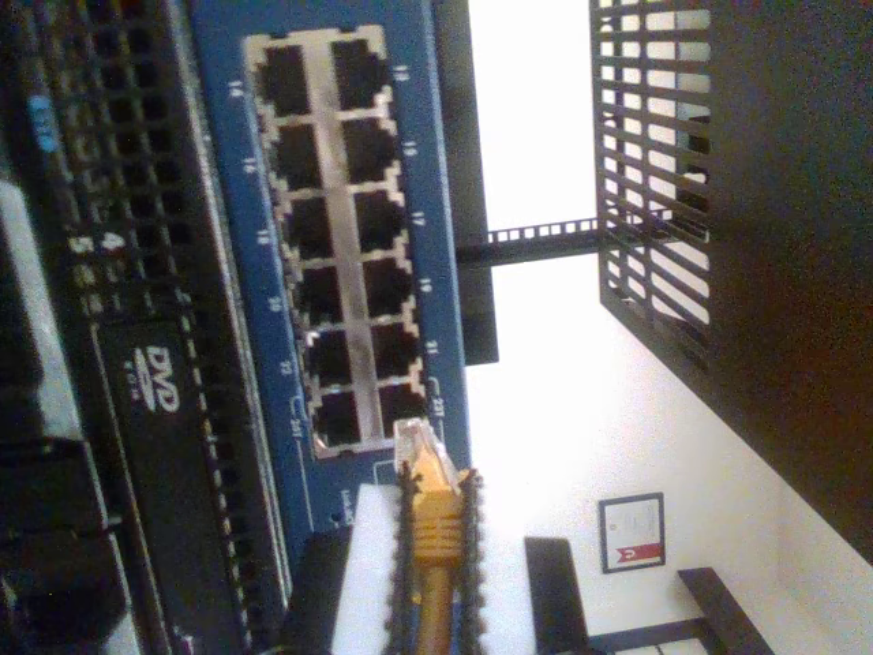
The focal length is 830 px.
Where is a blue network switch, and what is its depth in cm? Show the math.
Pixel: (322, 96)
Endpoints: (242, 281), (452, 242)
Size in the image = √((452 - 242)² + (281 - 242)²) = 214 px
True size ≈ 4.3 cm
Depth = focal length · true size / size in the image = 830 · 4.3 / 214 = 16.7 cm
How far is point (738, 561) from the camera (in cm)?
275.6
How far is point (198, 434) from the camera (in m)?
0.16
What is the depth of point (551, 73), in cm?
203.1
